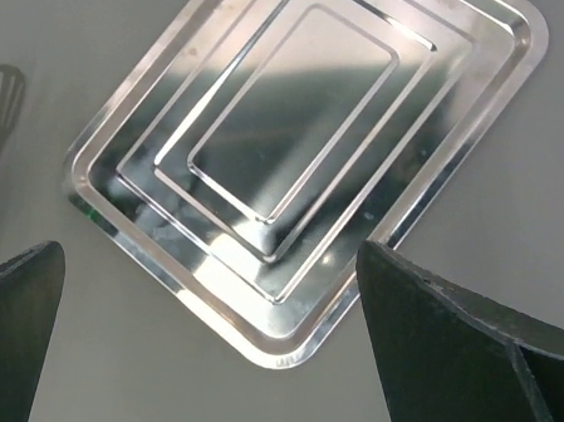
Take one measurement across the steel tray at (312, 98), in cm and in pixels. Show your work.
Real size: about 25.7 cm
Edge pixels: (181, 14), (424, 209)
Apparent size = sqrt((424 - 181)^2 + (209 - 14)^2) = 312 px
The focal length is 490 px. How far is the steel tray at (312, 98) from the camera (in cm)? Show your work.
Distance from the camera = focal length * real size / apparent size = 490 * 25.7 / 312 = 40.4 cm
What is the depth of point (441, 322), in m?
0.10
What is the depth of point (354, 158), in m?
0.39
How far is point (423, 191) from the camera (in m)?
0.37
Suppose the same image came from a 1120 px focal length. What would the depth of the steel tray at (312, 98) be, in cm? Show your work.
Distance from the camera = focal length * real size / apparent size = 1120 * 25.7 / 312 = 92.3 cm
